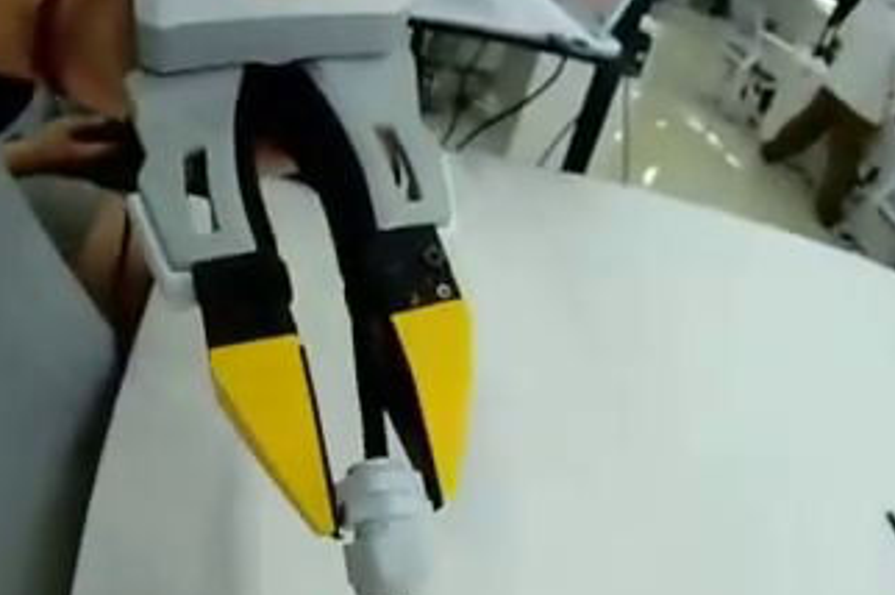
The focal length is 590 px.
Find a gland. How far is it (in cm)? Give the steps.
Pixel: (387, 526)
Edge pixels: (343, 537), (431, 526)
Apparent size = √((431 − 343)² + (537 − 526)²) = 89 px
Physical size ≈ 2.0 cm
Depth = focal length × physical size / apparent size = 590 × 2.0 / 89 = 13.3 cm
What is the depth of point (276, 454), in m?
0.127
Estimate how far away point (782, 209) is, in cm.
272.1
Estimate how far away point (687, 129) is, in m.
3.259
